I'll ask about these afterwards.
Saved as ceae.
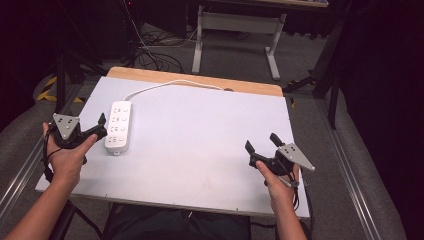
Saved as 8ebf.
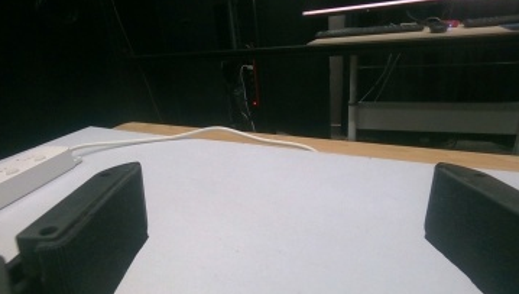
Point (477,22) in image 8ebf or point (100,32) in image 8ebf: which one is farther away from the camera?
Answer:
Point (477,22) in image 8ebf
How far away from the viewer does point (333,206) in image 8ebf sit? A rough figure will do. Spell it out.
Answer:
Thirty-two centimetres
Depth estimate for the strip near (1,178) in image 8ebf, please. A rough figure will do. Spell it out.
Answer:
Thirty-nine centimetres
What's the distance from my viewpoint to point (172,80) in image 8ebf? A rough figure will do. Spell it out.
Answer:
One hundred sixty-five centimetres
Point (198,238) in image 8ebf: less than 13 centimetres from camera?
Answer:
No
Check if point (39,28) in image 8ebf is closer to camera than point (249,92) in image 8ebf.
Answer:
Yes
